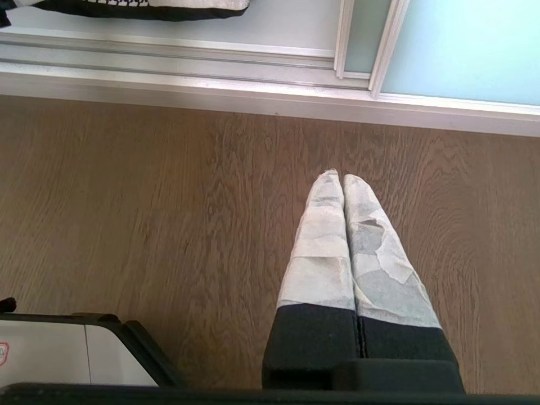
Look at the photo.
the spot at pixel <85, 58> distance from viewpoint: 29.4 in
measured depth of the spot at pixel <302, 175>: 27.9 in
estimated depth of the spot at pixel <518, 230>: 25.3 in
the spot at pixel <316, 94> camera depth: 27.0 in
